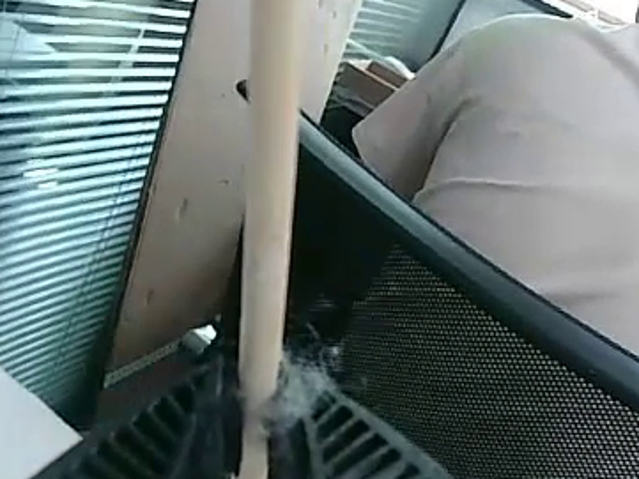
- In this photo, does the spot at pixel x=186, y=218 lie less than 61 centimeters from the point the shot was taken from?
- No
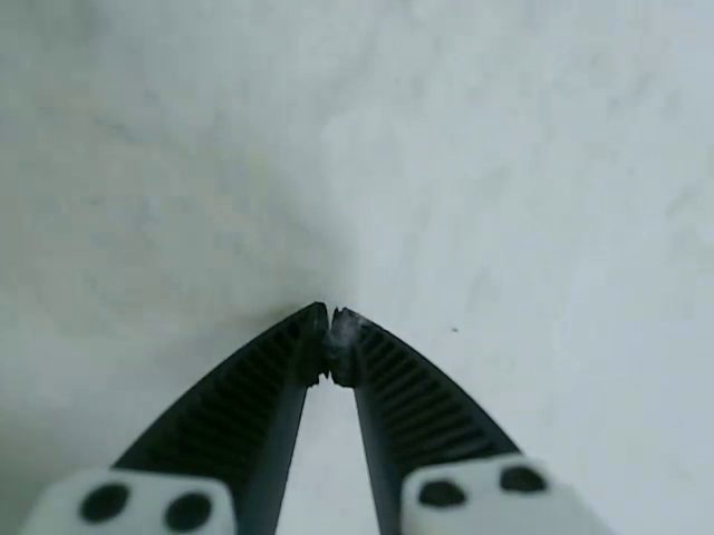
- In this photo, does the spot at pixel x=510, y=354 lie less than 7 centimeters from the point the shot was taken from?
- No
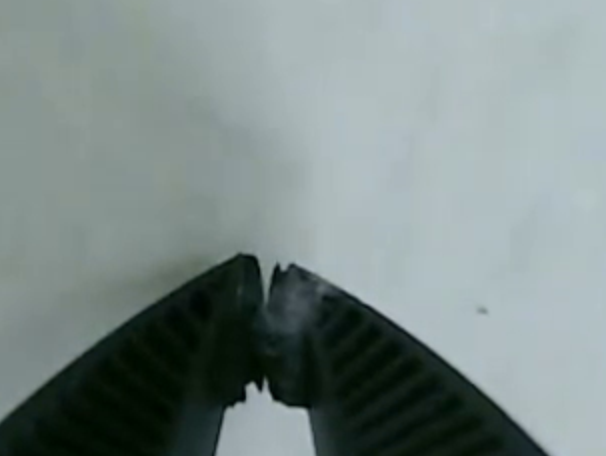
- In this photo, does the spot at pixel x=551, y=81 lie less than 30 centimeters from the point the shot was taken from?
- Yes
